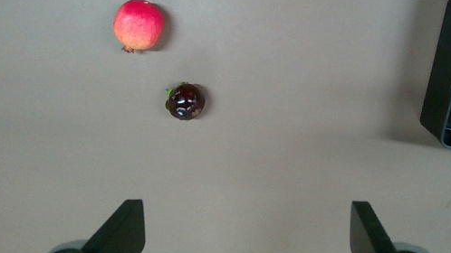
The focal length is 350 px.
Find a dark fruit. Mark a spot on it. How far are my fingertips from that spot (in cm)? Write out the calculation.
Where the fingertips would meet: pixel (247, 219), depth ≈ 16.4 cm
Dark fruit: pixel (187, 98), depth ≈ 56.2 cm
Forward = object depth - fingertip depth = 56.2 - 16.4 = 39.8 cm
Right of the fingertips ≈ -12.1 cm
Down from the fingertips ≈ -4.3 cm
Total distance = √(forward² + right² + down²) = √(39.8² + (-12.1)² + (-4.3)²) = 41.8 cm
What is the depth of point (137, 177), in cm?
63.2
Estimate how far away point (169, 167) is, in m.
0.628
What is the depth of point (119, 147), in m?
0.625
